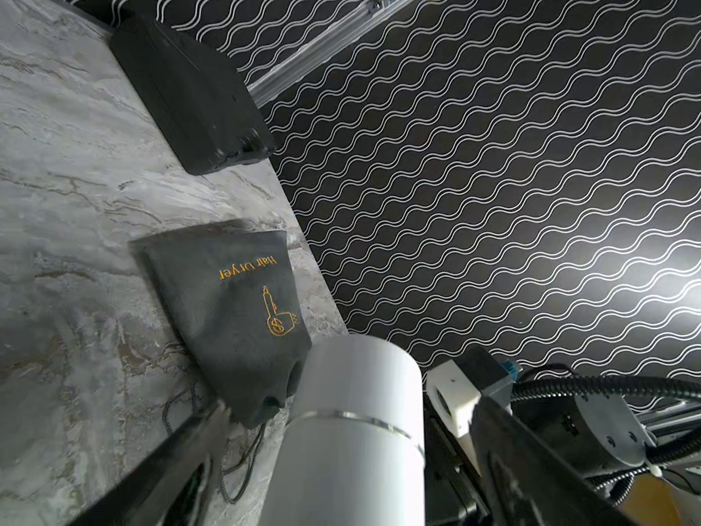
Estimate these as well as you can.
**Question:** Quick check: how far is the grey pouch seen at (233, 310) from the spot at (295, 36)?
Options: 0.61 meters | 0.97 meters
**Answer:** 0.61 meters

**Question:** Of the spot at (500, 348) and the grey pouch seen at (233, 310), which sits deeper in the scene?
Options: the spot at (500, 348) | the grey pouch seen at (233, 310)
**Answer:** the spot at (500, 348)

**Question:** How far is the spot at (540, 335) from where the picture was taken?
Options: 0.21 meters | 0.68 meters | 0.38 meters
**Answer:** 0.68 meters

